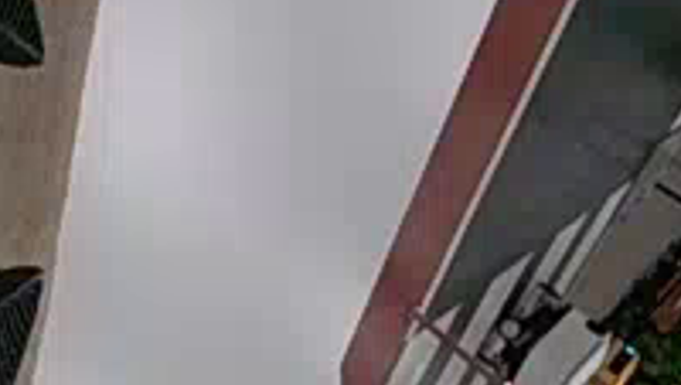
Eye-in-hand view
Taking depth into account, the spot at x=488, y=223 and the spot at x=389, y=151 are 346 cm apart.
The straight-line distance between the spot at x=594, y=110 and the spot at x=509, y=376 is 228 cm.
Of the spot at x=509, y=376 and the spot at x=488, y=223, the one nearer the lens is the spot at x=488, y=223.
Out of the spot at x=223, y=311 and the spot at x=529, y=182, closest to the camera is the spot at x=223, y=311.
